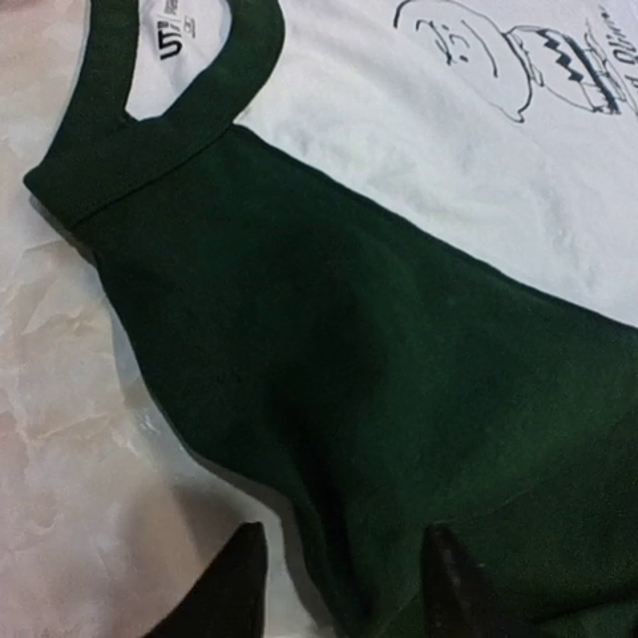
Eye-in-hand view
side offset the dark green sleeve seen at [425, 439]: 1 inch to the right
